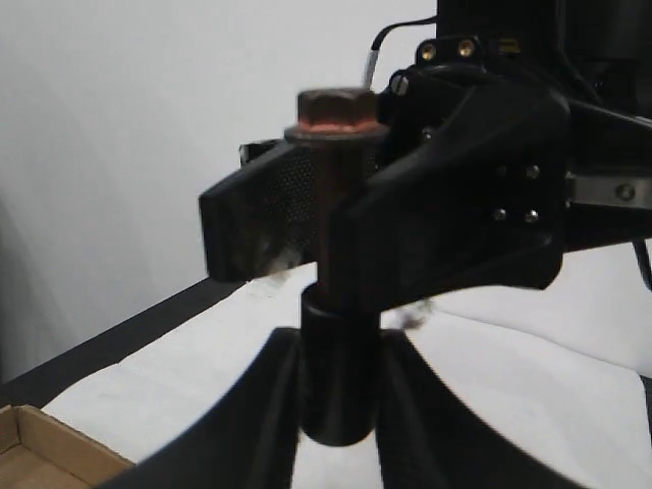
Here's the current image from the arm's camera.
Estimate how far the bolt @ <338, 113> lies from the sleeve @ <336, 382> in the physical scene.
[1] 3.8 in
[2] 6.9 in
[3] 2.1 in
3
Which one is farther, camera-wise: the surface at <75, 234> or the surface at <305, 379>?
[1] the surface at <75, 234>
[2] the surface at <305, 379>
1
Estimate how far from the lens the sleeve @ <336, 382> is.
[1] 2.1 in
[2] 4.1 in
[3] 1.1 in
2
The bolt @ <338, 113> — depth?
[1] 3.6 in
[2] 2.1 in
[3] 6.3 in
1
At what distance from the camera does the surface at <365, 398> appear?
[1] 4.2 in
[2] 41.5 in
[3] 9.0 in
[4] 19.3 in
1
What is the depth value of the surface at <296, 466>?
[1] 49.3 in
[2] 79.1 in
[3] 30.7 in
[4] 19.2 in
4
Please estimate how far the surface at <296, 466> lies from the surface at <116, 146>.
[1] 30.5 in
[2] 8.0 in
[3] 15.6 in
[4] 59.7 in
1
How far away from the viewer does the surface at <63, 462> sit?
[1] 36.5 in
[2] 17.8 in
2
